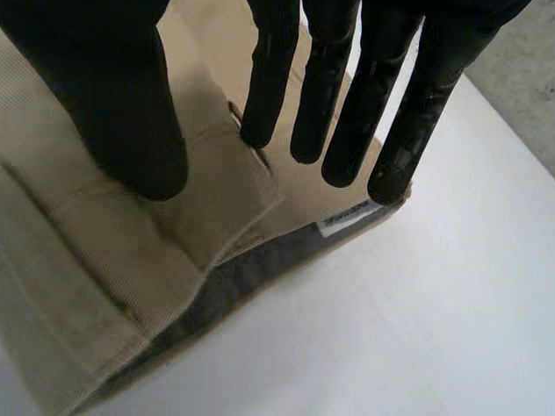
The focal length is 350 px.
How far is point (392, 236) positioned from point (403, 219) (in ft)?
0.088

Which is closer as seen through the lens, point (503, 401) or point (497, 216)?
point (503, 401)

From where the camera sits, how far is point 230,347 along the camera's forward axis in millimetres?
171

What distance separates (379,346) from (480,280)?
0.498ft

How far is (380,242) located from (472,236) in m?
0.136

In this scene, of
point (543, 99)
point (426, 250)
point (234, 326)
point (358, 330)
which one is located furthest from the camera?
point (543, 99)

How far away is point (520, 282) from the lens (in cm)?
34.3

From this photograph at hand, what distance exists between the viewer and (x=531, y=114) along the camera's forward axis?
1.909 feet

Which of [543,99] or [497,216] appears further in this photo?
[543,99]

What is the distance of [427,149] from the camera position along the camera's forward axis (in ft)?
1.268

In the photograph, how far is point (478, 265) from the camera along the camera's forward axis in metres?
0.319

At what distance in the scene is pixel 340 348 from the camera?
20.1 centimetres

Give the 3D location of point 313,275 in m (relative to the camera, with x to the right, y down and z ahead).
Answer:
(0.022, 0.042, 0.219)

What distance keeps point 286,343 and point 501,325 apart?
215 mm

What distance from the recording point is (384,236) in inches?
10.74

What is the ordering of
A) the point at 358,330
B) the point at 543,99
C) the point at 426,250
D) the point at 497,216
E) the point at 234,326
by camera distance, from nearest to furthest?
the point at 234,326, the point at 358,330, the point at 426,250, the point at 497,216, the point at 543,99

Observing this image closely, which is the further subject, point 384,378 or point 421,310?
point 421,310

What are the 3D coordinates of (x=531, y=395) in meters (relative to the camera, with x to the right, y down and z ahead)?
(0.196, 0.145, 0.267)

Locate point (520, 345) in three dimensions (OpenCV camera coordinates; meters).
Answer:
(0.205, 0.116, 0.291)

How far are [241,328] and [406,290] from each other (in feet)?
0.444

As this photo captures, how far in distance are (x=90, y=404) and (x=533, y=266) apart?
426 millimetres

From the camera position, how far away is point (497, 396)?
247mm

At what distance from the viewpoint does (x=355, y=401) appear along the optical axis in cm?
18.9
